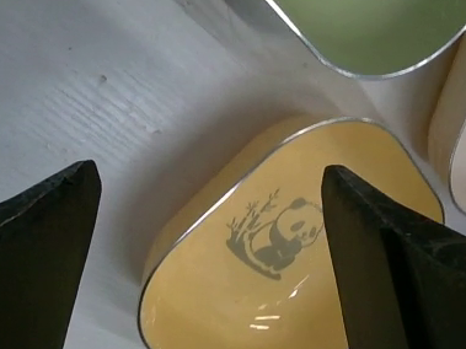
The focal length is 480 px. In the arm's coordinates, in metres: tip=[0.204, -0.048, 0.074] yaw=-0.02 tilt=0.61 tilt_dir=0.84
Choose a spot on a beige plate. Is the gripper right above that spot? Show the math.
Beige plate: pixel (241, 311)
Where the gripper would land: (153, 103)
Error right in the image: about 0.041 m
Error up in the image: about -0.132 m
Image right, in the arm's axes = (cos(yaw), sin(yaw)) = (cos(-0.02), sin(-0.02)) = (1.000, -0.020)
Image up, in the arm's axes = (-sin(yaw), cos(yaw)) = (0.020, 1.000)
Move = error right * image right + error up * image up = 0.041 * (1.000, -0.020) + (-0.132) * (0.020, 1.000) = (0.038, -0.133) m
New position = tip + move = (0.204, -0.048) + (0.038, -0.133) = (0.242, -0.181) m
Distance to move = sqrt(0.038^2 + (-0.133)^2) = 0.138 m
Lined up (within 0.02 m)? 0.138 >= 0.02, so no
